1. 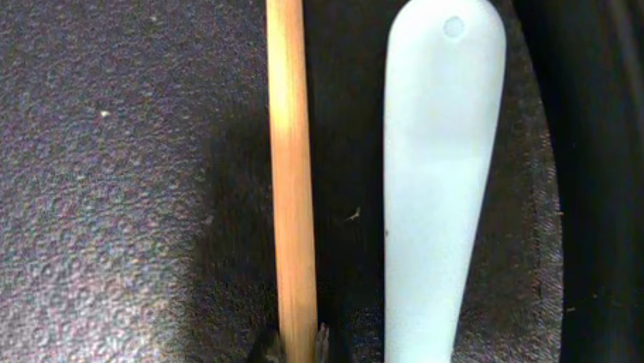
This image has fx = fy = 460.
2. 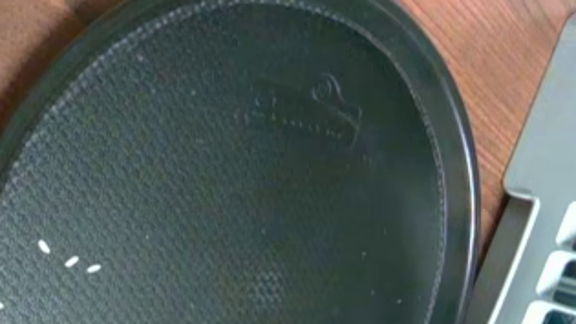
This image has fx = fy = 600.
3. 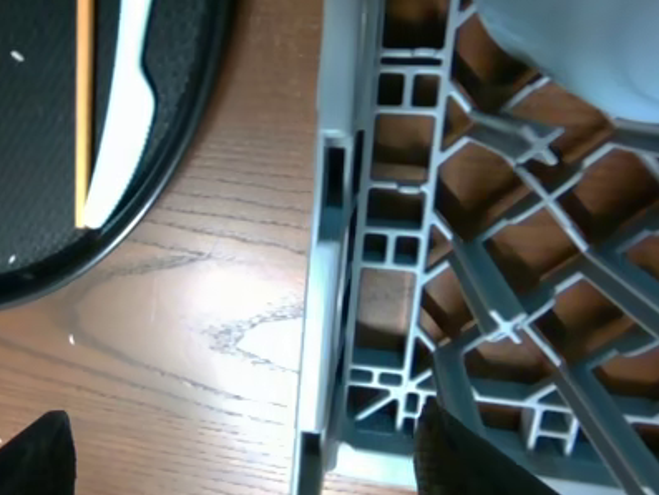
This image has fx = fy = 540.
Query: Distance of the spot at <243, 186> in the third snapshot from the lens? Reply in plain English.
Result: Measured from the camera, the spot at <243, 186> in the third snapshot is 10.0 inches away.
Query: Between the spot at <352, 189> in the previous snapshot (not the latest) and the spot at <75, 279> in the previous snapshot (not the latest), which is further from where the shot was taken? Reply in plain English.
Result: Given the spot at <75, 279> in the previous snapshot (not the latest) and the spot at <352, 189> in the previous snapshot (not the latest), the farther one from the lens is the spot at <352, 189> in the previous snapshot (not the latest).
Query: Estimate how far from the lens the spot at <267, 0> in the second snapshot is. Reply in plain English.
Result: Seen from the camera, the spot at <267, 0> in the second snapshot lies at a depth of 12.8 inches.
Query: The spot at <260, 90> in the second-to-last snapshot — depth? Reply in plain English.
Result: From where the picture was taken, the spot at <260, 90> in the second-to-last snapshot is about 13.0 inches away.
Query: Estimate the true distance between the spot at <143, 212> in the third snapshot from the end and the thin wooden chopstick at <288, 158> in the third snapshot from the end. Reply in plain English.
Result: A string stretched from the spot at <143, 212> in the third snapshot from the end to the thin wooden chopstick at <288, 158> in the third snapshot from the end would measure 1.3 inches.
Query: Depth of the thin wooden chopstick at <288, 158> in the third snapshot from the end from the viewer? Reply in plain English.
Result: The camera sees the thin wooden chopstick at <288, 158> in the third snapshot from the end at a depth of 3.4 inches.
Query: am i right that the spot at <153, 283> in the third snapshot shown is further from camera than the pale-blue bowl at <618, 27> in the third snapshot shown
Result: yes
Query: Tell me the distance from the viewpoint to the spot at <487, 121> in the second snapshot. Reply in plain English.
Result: The spot at <487, 121> in the second snapshot sits 18.7 inches from the camera.
